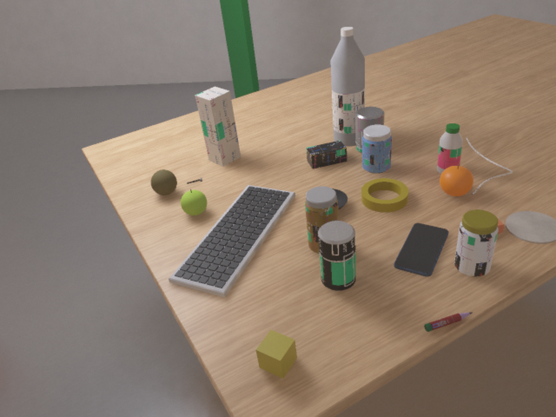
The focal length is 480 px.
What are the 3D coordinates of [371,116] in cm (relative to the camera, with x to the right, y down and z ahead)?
(24.0, -23.6, 124.4)

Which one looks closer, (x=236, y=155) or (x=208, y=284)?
(x=208, y=284)

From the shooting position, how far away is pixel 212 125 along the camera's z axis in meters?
1.27

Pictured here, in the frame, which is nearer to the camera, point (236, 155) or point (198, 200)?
point (198, 200)

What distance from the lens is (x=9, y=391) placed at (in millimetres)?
1613

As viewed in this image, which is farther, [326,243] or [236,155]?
[236,155]

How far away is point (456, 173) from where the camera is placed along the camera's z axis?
1.07 m

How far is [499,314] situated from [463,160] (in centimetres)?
72.2

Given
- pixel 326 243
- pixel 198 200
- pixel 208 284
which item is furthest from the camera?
pixel 198 200

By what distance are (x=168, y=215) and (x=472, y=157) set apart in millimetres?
782

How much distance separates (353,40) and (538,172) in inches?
21.63

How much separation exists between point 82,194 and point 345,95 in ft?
6.12

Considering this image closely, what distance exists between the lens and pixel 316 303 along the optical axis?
34.87 inches

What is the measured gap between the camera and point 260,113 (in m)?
1.60

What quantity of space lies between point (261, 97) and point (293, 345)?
1.13m

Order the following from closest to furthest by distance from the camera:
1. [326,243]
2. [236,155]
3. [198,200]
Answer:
[326,243]
[198,200]
[236,155]

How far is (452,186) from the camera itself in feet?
3.53

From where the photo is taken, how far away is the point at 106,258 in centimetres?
214.8

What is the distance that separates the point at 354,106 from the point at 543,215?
0.53 metres

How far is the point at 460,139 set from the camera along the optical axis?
44.93 inches

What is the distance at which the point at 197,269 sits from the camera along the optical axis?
969 millimetres

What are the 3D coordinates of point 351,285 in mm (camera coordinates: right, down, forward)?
(137, 144, 903)

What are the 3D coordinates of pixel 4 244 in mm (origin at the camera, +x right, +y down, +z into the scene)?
(-1338, 177, 2317)
